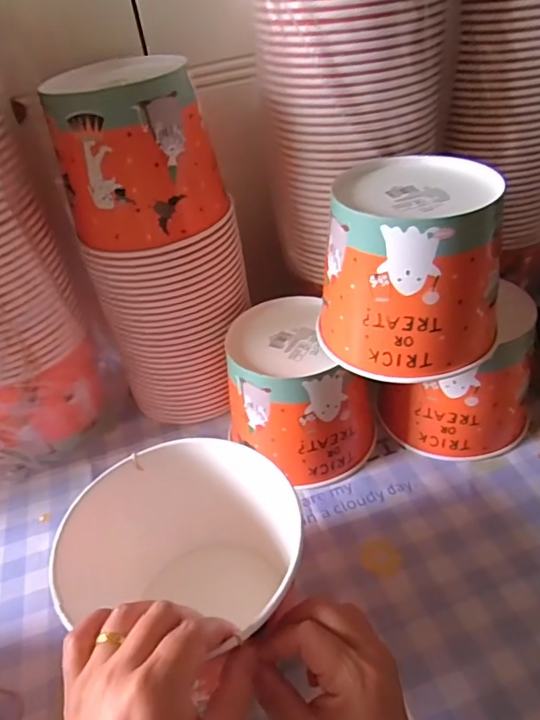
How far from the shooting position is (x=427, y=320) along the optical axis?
39.7 centimetres

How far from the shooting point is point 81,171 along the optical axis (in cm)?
45.0

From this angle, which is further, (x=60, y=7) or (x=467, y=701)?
(x=60, y=7)

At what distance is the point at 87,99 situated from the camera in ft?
1.35

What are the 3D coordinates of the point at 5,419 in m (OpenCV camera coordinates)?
(-0.268, 0.060, 0.524)

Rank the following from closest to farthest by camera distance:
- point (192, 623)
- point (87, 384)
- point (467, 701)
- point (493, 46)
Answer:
point (192, 623), point (467, 701), point (493, 46), point (87, 384)

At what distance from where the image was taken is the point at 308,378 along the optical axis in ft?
1.49

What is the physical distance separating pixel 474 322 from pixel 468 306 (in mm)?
20

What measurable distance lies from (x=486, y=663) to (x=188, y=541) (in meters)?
0.24

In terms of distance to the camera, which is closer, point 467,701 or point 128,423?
point 467,701

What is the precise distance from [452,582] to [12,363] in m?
0.44

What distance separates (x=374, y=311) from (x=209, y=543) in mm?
224

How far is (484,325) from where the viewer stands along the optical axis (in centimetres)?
42.6

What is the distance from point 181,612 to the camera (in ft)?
0.92

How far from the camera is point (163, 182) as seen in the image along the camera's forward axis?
45.2cm

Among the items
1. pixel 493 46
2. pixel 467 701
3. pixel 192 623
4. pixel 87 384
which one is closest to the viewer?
pixel 192 623

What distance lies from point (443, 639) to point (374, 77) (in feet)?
1.51

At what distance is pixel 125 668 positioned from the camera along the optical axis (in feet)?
0.81

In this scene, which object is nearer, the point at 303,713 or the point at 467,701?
the point at 303,713

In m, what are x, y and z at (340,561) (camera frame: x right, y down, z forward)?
(0.063, 0.180, 0.461)

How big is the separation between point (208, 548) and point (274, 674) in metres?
0.12

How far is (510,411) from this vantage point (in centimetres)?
51.0

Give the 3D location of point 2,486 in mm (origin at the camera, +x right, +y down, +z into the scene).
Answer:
(-294, 139, 566)
